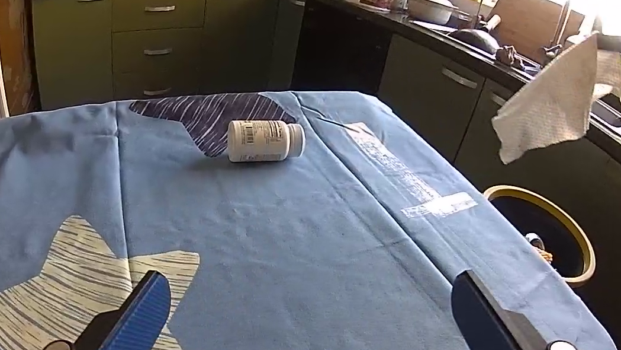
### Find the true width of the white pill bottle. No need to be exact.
5 cm

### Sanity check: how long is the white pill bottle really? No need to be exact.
9 cm

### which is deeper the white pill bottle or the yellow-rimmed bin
the yellow-rimmed bin

